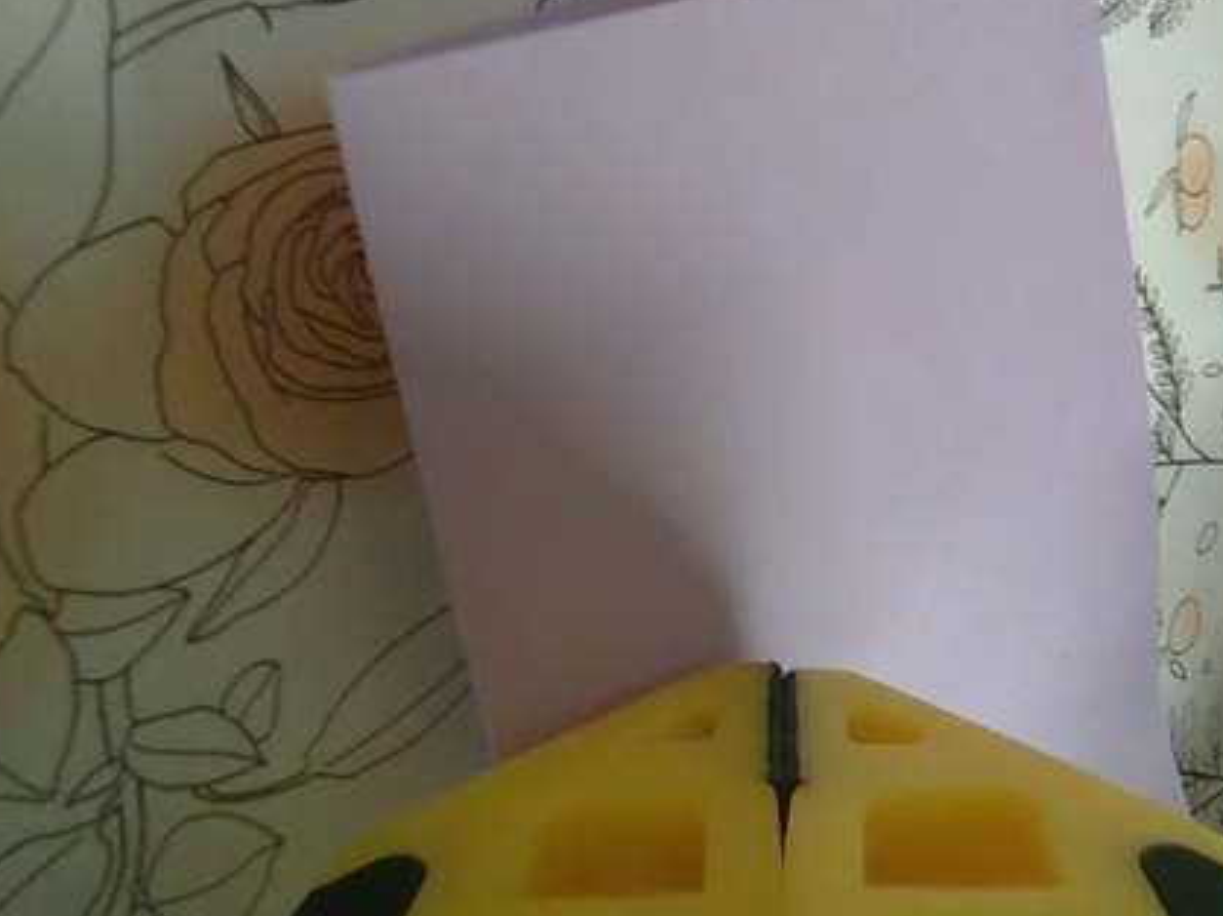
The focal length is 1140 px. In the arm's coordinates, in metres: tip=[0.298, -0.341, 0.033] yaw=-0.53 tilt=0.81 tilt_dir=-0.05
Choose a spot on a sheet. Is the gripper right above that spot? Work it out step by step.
Sheet: pixel (750, 399)
Going straight down, the gripper lands at: (661, 667)
Offset right in the picture ~ 0.002 m
Offset up in the picture ~ 0.027 m
Picture right, in the arm's axes = (cos(yaw), sin(yaw)) = (cos(-0.53), sin(-0.53)) = (0.863, -0.506)
Picture up, in the arm's axes = (-sin(yaw), cos(yaw)) = (0.506, 0.863)
Move = offset right * picture right + offset up * picture up = 0.002 * (0.863, -0.506) + 0.027 * (0.506, 0.863) = (0.015, 0.022) m
Target = tip + move = (0.298, -0.341) + (0.015, 0.022) = (0.313, -0.319) m
Distance to move = sqrt(0.015**2 + 0.022**2) = 0.027 m
Lined up (within 0.02 m)? 0.027 >= 0.02, so no
